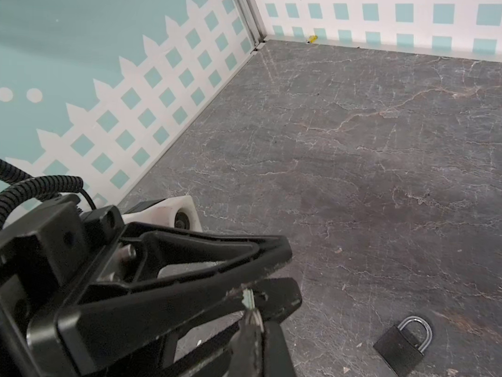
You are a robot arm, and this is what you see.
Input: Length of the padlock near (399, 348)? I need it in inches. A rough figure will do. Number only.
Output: 2
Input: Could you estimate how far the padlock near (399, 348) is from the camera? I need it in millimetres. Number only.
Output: 281
